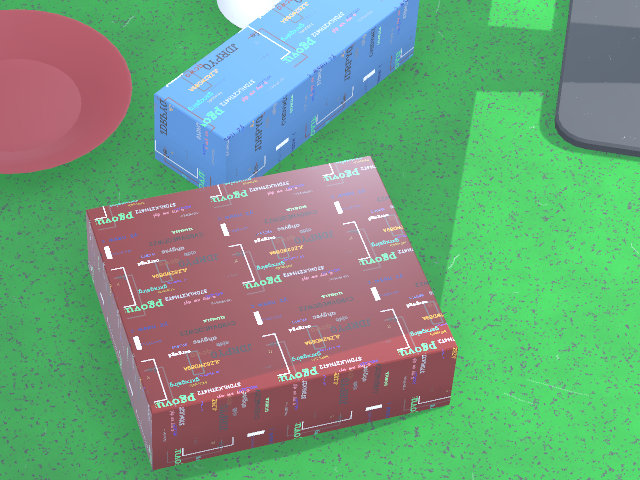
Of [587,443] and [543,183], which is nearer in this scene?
[587,443]

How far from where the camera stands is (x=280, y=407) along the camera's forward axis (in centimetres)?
133.0

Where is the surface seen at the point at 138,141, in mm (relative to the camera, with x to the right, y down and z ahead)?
(-133, -72, 1536)

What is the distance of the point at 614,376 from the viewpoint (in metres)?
1.409

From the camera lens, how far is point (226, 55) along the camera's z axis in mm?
1506

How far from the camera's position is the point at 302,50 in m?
1.513

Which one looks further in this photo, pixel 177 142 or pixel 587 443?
pixel 177 142

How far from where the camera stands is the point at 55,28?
1589 mm

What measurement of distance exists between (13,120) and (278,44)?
0.203 metres

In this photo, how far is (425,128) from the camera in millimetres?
1559

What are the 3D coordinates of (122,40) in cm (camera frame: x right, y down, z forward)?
(-15.1, -15.3, 160.8)

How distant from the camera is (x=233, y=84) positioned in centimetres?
148.6

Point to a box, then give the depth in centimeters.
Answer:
[277,85], 148.7 centimeters

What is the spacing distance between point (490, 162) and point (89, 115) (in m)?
0.296

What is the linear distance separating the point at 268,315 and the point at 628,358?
25.3 centimetres

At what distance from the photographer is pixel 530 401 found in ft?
4.564

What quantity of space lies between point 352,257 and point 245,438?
0.466ft

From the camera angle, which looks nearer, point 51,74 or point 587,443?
point 587,443
